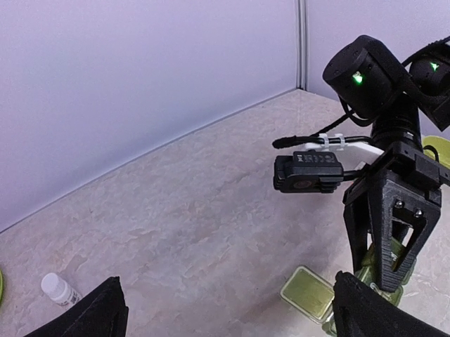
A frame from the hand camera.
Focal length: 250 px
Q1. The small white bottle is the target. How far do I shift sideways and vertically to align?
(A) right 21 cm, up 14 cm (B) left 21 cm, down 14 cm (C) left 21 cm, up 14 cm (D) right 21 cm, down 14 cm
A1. B

